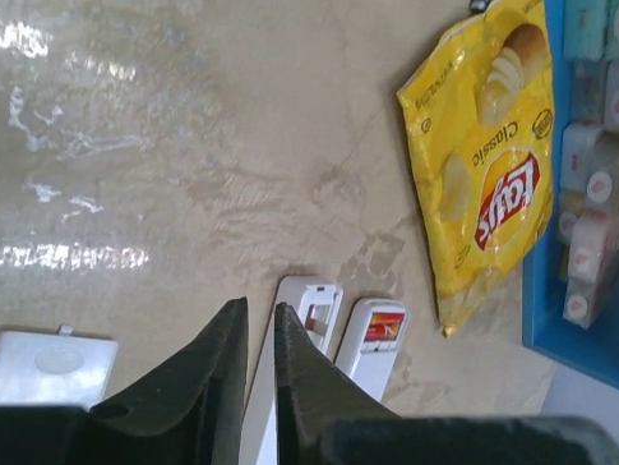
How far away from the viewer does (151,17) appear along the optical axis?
18.4 centimetres

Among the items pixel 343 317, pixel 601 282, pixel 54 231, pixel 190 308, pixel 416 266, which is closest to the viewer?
pixel 54 231

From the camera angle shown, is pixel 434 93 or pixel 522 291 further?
pixel 522 291

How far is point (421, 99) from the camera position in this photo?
298 millimetres

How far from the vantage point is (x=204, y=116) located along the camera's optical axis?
21.3cm

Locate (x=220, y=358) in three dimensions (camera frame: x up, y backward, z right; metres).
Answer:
(-0.025, -0.097, -0.018)

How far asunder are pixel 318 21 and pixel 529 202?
27.1 centimetres

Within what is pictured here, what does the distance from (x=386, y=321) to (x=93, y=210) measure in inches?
8.73

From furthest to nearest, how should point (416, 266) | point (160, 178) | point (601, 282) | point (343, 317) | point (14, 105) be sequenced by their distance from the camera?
1. point (601, 282)
2. point (416, 266)
3. point (343, 317)
4. point (160, 178)
5. point (14, 105)

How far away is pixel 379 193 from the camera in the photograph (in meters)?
0.32

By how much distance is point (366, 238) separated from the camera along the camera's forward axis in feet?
1.07

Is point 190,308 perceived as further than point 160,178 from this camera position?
Yes

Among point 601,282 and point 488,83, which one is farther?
point 601,282

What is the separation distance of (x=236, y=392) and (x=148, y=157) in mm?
113

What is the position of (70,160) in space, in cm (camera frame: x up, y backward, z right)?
(2.7, -17.8, -8.8)

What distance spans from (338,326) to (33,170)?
0.22m

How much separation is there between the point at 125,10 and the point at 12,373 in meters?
0.14

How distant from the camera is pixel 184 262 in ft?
0.75

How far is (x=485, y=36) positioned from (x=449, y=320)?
223 mm

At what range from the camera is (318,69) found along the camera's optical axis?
25.2 cm

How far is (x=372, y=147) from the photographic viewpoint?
0.988 feet

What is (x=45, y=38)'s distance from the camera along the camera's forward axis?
0.526 feet

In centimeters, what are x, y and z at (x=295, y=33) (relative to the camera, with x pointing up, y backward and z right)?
(9.4, -23.5, -0.7)
